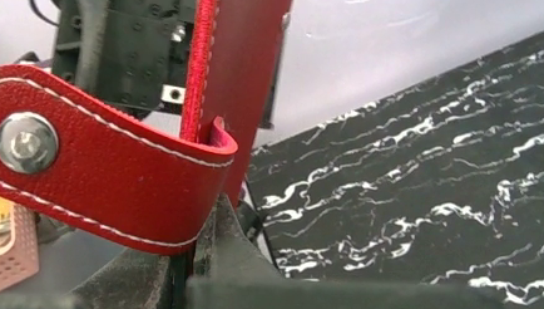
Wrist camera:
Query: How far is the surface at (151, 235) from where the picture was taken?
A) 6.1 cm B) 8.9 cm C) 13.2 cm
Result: B)
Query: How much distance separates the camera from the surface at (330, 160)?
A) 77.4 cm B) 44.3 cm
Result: A)
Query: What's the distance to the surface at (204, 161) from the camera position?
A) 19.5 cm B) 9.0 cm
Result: B)
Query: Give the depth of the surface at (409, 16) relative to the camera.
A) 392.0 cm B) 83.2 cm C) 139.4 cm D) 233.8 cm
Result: B)
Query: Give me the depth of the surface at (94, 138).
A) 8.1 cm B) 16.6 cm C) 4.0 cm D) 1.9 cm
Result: A)
